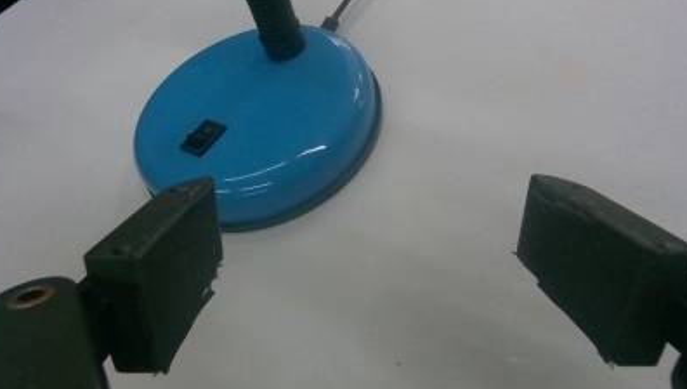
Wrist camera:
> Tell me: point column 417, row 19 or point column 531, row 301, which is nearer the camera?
point column 531, row 301
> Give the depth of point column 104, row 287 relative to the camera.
about 65 millimetres
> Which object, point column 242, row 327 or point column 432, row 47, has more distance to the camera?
point column 432, row 47
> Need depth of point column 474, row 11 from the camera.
about 246 millimetres
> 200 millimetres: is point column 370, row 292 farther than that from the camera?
no
